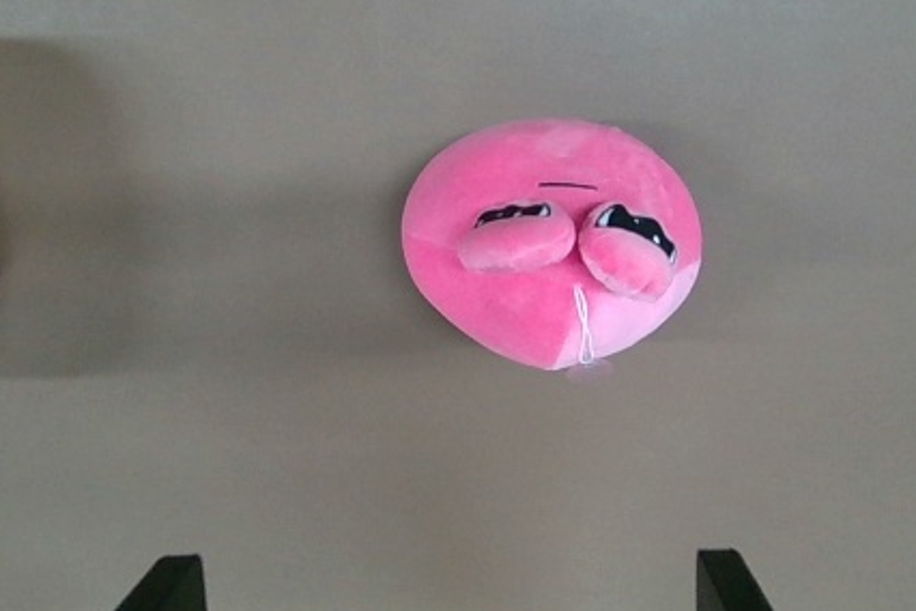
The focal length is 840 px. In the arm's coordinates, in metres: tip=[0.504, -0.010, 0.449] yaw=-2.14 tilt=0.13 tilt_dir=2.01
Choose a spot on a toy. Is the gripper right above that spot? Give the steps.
Toy: pixel (551, 233)
Where the gripper would land: (517, 262)
Offset right in the picture: about 0.017 m
Offset up in the picture: about 0.014 m
Picture right, in the arm's axes = (cos(yaw), sin(yaw)) = (cos(-2.14), sin(-2.14)) = (-0.539, -0.842)
Picture up, in the arm's axes = (-sin(yaw), cos(yaw)) = (0.842, -0.539)
Move = offset right * picture right + offset up * picture up = 0.017 * (-0.539, -0.842) + 0.014 * (0.842, -0.539) = (0.003, -0.022) m
Target = tip + move = (0.504, -0.010) + (0.003, -0.022) = (0.507, -0.032) m
Distance to move = sqrt(0.003^2 + (-0.022)^2) = 0.022 m
Lined up (within 0.02 m)? 0.022 >= 0.02, so no
